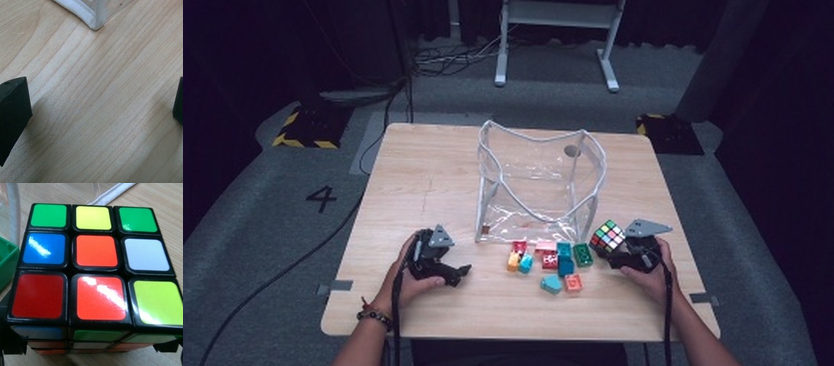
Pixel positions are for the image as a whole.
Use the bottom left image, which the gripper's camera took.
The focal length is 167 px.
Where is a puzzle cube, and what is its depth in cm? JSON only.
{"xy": [95, 264], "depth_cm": 5.2}
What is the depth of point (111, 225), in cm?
6.2
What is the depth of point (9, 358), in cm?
9.1
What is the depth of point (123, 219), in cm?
6.4
